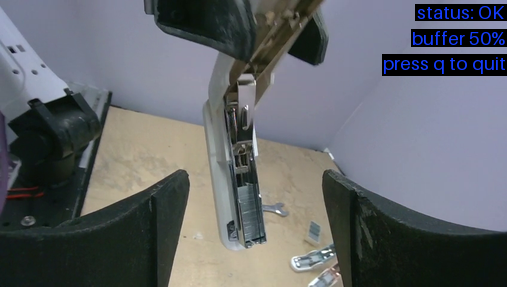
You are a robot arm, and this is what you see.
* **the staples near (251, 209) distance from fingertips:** 2.3 centimetres
